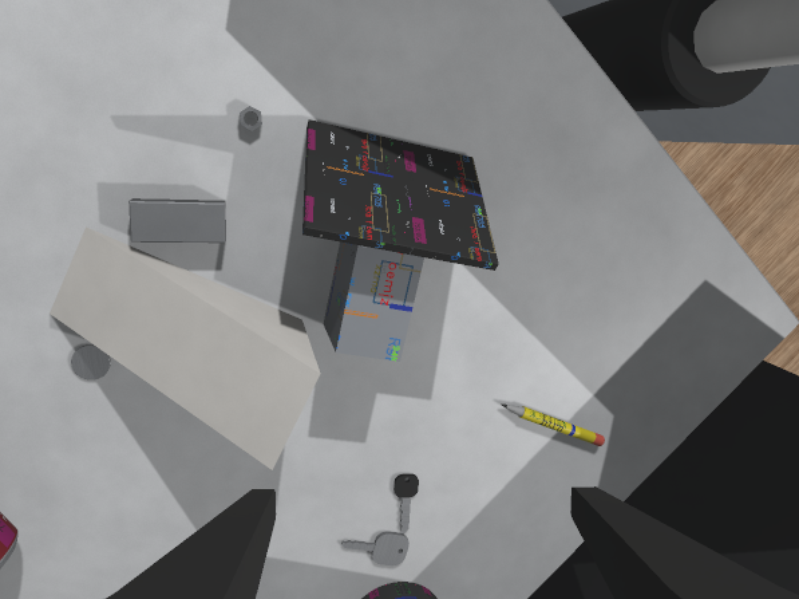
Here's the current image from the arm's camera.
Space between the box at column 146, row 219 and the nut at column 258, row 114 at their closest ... 4.6 centimeters
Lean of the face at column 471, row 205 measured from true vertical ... 34°
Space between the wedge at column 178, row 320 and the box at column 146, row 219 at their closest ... 0.6 centimeters
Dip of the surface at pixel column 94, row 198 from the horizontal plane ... 0°
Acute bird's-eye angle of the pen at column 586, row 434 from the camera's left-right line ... 25°
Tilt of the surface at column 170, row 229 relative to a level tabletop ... 0°
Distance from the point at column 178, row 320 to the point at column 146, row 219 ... 6.6 centimeters
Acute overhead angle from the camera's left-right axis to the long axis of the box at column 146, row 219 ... 3°
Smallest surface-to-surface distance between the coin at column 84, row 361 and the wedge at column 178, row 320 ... 0.9 centimeters
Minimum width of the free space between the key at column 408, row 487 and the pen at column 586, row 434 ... 8.3 centimeters
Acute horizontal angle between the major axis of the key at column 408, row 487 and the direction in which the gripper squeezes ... 87°
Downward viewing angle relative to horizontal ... 70°
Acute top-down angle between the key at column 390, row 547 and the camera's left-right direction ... 16°
